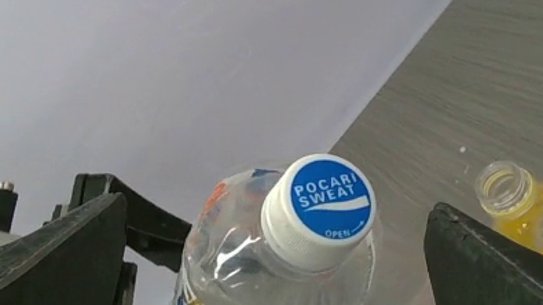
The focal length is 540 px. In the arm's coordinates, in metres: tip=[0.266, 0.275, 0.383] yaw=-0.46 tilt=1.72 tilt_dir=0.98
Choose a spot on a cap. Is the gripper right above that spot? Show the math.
Cap: at (318, 209)
Spot straight below the gripper: (277, 215)
Error right in the image ≈ 0.009 m
Error up in the image ≈ 0.000 m
Image right, in the arm's axes = (cos(yaw), sin(yaw)) = (cos(-0.46), sin(-0.46)) = (0.896, -0.444)
Image up, in the arm's axes = (-sin(yaw), cos(yaw)) = (0.444, 0.896)
Move = error right * image right + error up * image up = 0.009 * (0.896, -0.444) + 0.000 * (0.444, 0.896) = (0.008, -0.004) m
New position = tip + move = (0.266, 0.275) + (0.008, -0.004) = (0.274, 0.271) m
Length of the move = sqrt(0.008^2 + (-0.004)^2) = 0.009 m
Lined up (within 0.02 m)? 0.009 < 0.02, so yes
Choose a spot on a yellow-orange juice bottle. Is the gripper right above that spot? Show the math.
Yellow-orange juice bottle: at (532, 212)
Spot straight below the gripper: (277, 215)
Error right in the image ≈ 0.033 m
Error up in the image ≈ 0.099 m
Image right, in the arm's axes = (cos(yaw), sin(yaw)) = (cos(-0.46), sin(-0.46)) = (0.896, -0.444)
Image up, in the arm's axes = (-sin(yaw), cos(yaw)) = (0.444, 0.896)
Move = error right * image right + error up * image up = 0.033 * (0.896, -0.444) + 0.099 * (0.444, 0.896) = (0.074, 0.074) m
New position = tip + move = (0.266, 0.275) + (0.074, 0.074) = (0.340, 0.349) m
Length of the move = sqrt(0.074^2 + 0.074^2) = 0.105 m
Lined up (within 0.02 m)? 0.105 >= 0.02, so no
